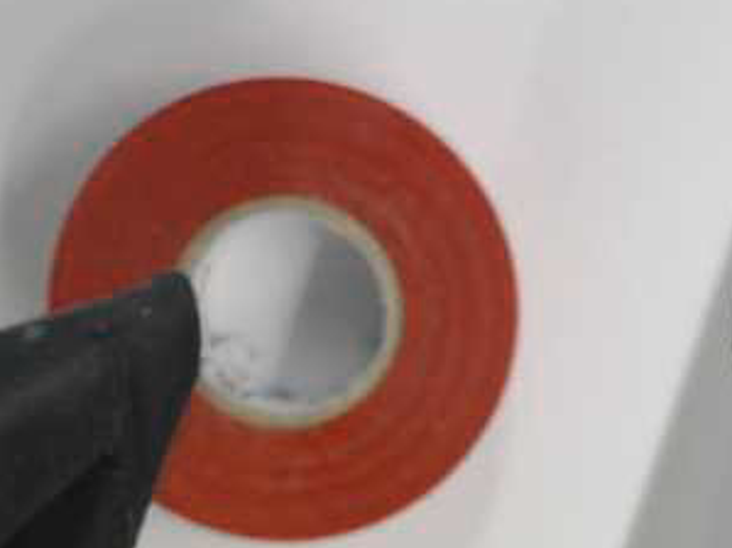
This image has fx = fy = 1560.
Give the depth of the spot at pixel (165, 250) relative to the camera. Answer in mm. That's 243 millimetres.
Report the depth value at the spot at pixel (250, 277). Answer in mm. About 257 millimetres from the camera.
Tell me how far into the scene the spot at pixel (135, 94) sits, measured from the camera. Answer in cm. Close to 25.6 centimetres.
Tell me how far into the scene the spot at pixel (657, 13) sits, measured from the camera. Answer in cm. That's 25.0 centimetres.
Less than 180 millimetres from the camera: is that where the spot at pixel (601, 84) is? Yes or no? no
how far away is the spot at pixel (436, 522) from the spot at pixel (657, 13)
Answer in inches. They're about 3.6 inches apart.
